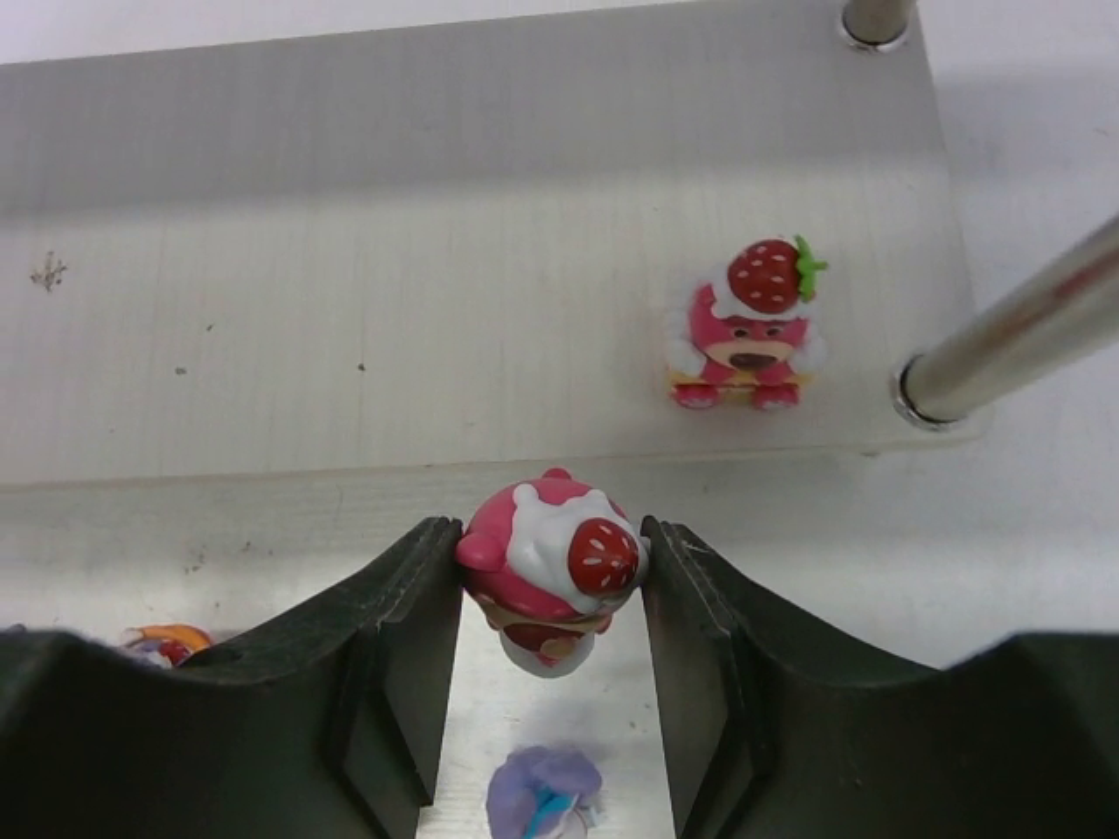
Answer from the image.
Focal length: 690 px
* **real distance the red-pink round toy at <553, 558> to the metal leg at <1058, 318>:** 13.9 cm
